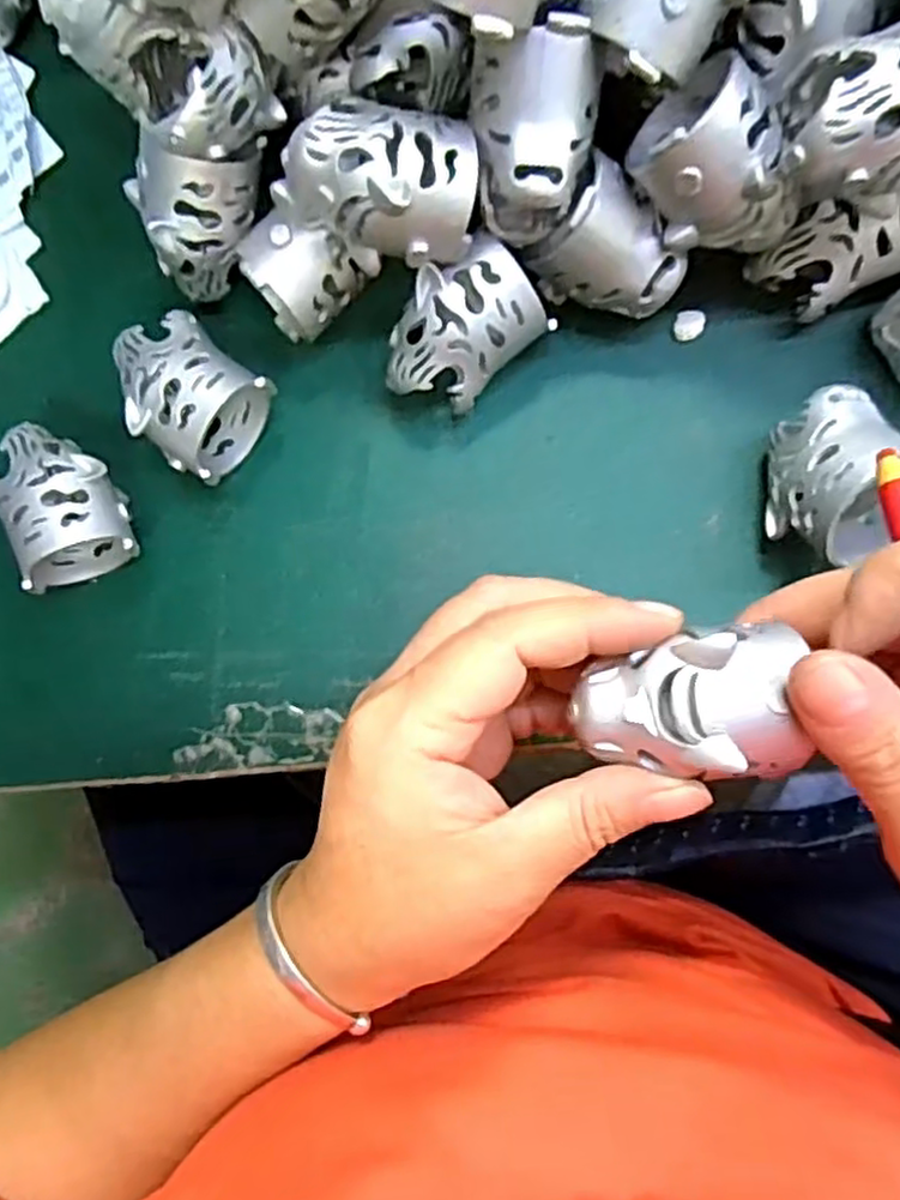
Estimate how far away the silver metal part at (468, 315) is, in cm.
27.9
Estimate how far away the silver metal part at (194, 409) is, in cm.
28.9
